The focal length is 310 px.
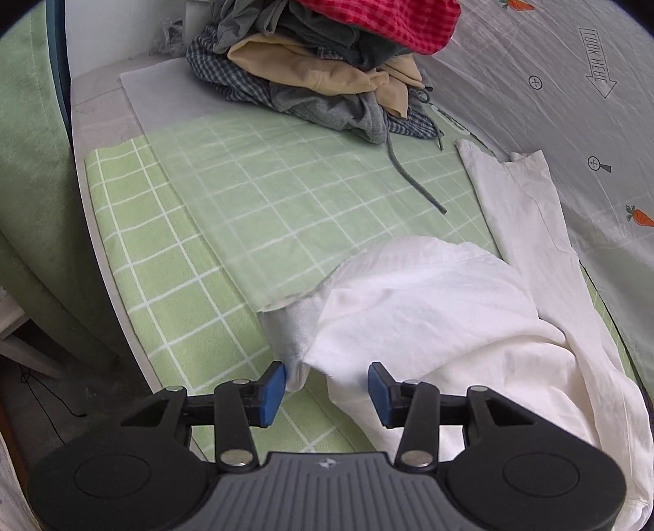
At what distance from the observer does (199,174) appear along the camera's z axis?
272mm

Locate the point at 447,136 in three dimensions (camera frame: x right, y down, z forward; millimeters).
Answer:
(219, -297, 467)

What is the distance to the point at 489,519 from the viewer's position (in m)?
0.038

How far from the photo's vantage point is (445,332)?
6.71 inches

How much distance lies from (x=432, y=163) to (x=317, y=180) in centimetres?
20.3

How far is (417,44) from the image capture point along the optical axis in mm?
284

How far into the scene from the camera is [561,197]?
1.487 feet

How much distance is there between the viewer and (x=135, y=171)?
0.254 m

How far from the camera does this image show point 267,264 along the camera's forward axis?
252 millimetres

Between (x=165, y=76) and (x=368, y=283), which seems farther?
(x=165, y=76)

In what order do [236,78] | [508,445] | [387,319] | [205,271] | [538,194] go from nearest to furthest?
[508,445] < [387,319] < [205,271] < [236,78] < [538,194]

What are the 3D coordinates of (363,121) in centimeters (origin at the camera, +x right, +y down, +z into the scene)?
(4.7, -22.7, 34.1)

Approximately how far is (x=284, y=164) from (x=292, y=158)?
0.015 metres

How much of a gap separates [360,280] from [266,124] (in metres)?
0.282

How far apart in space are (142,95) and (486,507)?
1.706 feet

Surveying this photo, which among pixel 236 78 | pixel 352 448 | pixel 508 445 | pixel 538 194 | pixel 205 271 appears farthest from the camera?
pixel 538 194

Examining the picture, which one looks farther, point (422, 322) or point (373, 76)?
point (373, 76)

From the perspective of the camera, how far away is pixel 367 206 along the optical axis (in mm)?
316

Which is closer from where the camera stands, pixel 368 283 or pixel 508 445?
pixel 508 445

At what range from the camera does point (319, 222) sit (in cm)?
28.7

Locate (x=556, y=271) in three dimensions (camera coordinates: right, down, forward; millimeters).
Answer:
(342, -42, 361)

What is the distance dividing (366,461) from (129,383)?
35.58 inches

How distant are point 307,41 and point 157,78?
24.4cm
